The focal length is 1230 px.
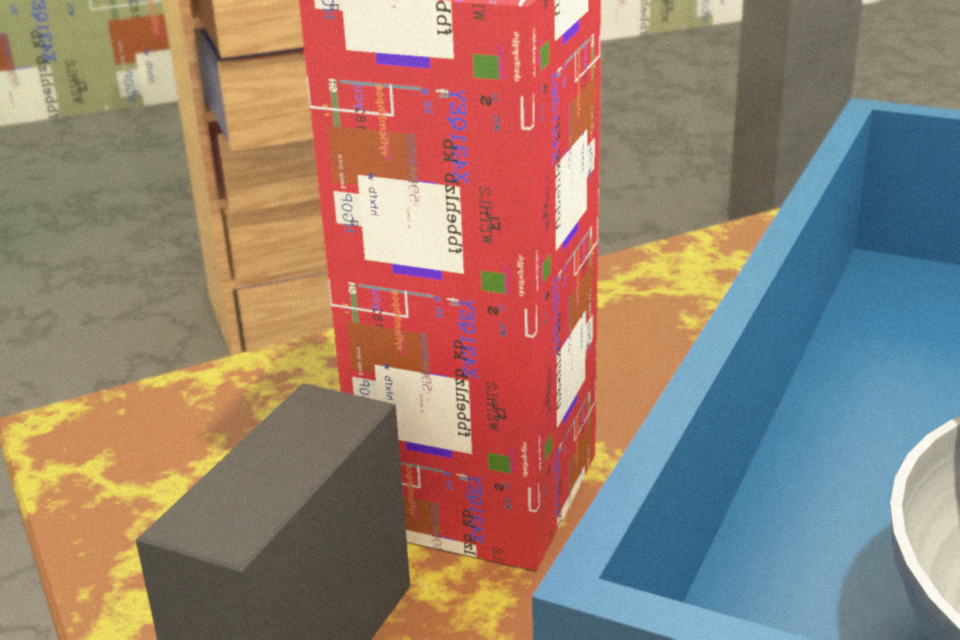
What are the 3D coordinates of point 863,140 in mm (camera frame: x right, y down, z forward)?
(177, -83, 567)

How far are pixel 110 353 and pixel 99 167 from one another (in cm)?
82.1

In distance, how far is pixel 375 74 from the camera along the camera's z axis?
346 mm

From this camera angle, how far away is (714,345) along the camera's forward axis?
1.284 feet

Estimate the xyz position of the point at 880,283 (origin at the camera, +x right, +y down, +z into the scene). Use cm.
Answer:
(18.7, -1.7, 57.7)

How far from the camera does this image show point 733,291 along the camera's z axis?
1.387 ft

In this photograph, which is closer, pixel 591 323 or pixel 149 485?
pixel 591 323

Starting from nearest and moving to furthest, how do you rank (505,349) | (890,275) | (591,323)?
(505,349), (591,323), (890,275)

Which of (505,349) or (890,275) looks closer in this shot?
(505,349)

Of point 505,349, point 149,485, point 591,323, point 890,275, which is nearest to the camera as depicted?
point 505,349

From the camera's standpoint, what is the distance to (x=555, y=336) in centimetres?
39.1

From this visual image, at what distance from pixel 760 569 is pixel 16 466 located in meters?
0.282

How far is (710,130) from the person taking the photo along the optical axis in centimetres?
268.4

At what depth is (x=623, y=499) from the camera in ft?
1.063

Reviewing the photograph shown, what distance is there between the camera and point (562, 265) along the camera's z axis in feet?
1.269

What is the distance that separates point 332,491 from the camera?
1.132ft

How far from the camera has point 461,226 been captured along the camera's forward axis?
359 millimetres

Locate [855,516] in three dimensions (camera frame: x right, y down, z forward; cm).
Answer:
(13.0, 6.8, 42.8)

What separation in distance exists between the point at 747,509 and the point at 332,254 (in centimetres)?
17.2

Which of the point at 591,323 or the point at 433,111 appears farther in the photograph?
the point at 591,323

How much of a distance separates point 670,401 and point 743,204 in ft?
6.306

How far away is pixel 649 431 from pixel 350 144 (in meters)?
0.120

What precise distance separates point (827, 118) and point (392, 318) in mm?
1880
